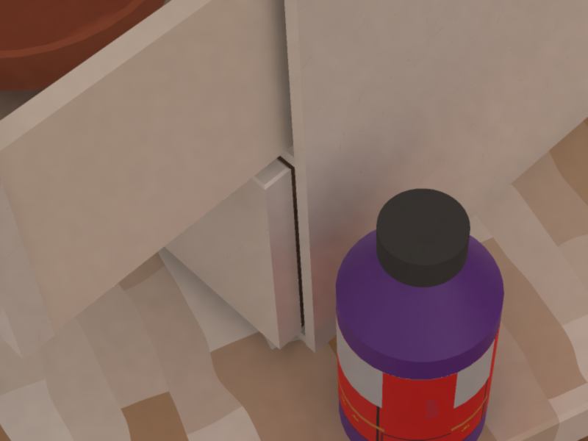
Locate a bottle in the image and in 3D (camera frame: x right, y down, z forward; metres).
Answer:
[417, 324], at (0.040, 0.034, 0.472)

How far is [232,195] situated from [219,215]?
0.024 meters

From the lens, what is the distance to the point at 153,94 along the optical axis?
40.7cm

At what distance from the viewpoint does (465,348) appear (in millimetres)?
479

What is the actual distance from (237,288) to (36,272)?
0.512 ft

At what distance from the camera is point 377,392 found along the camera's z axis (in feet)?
1.652

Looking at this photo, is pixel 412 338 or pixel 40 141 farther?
pixel 412 338

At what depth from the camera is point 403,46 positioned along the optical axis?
0.476m

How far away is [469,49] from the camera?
51.3 centimetres

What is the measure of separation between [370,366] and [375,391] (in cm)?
1.6

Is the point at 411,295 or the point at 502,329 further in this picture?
the point at 502,329

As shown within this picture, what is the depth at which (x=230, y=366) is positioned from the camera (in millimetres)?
576

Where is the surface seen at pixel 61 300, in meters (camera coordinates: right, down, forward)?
(-0.070, 0.024, 0.437)

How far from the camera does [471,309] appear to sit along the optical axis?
1.561 feet

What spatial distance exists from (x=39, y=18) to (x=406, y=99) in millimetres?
133

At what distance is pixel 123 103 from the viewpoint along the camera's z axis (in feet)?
1.309

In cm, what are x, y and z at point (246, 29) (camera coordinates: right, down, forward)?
(-1.4, -5.6, 42.2)

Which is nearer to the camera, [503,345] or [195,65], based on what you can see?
[195,65]
